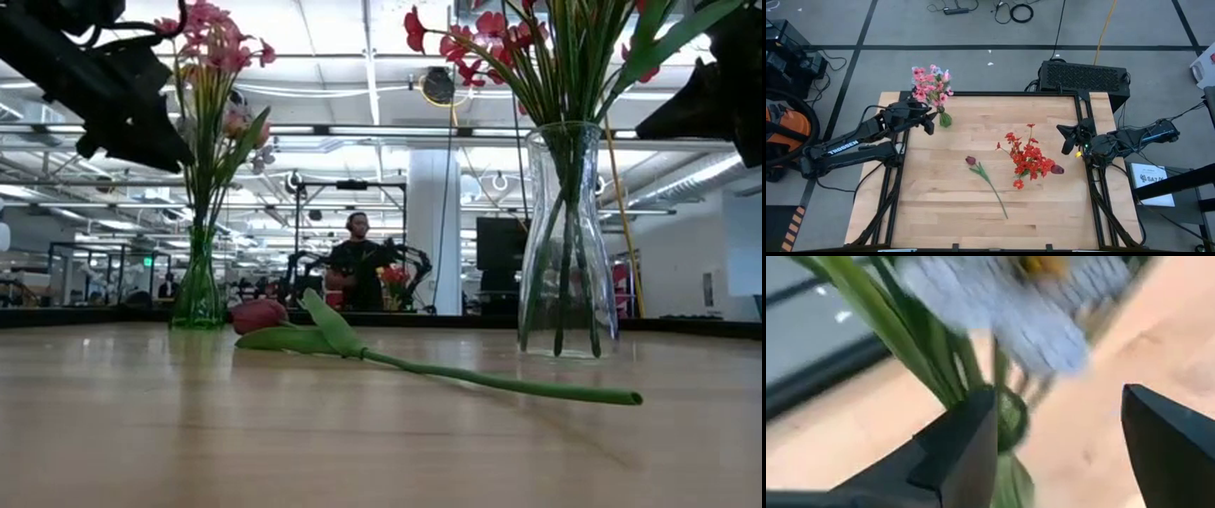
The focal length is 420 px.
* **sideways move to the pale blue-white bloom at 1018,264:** left 1.0 centimeters
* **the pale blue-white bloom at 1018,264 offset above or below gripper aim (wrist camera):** up 4.2 centimeters
